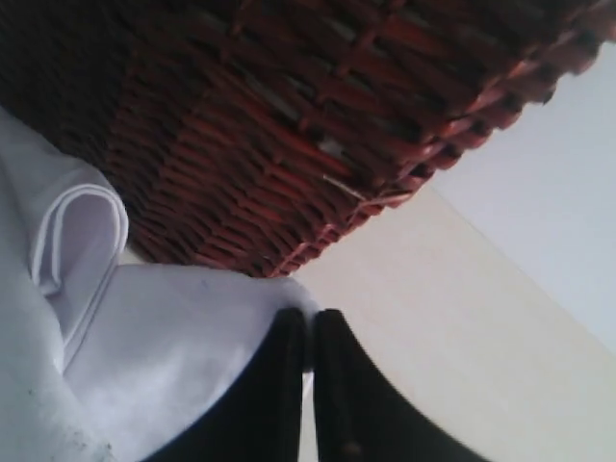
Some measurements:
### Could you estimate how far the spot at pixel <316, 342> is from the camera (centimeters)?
roughly 10.1 cm

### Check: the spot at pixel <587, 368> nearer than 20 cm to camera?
no

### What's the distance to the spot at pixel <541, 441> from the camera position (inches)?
roughly 17.4 in

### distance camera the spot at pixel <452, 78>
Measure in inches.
roughly 5.8 in

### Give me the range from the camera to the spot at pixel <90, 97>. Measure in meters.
roughly 0.260 m

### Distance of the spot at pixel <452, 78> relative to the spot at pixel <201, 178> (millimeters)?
roughly 153 mm

